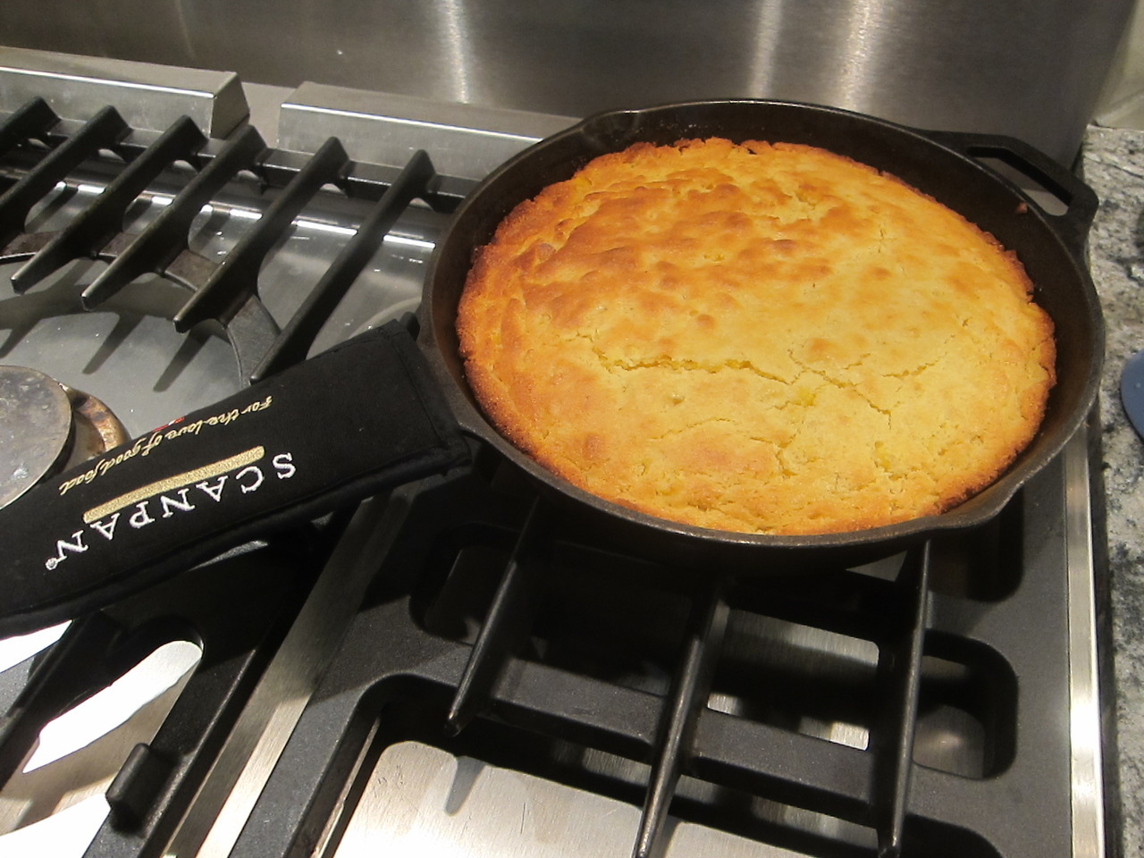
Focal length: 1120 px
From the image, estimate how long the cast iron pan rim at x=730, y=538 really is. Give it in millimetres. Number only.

257

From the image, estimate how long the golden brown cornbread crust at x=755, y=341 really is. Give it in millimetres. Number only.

270

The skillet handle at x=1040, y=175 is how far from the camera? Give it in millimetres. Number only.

553

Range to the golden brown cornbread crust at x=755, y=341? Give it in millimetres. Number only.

499

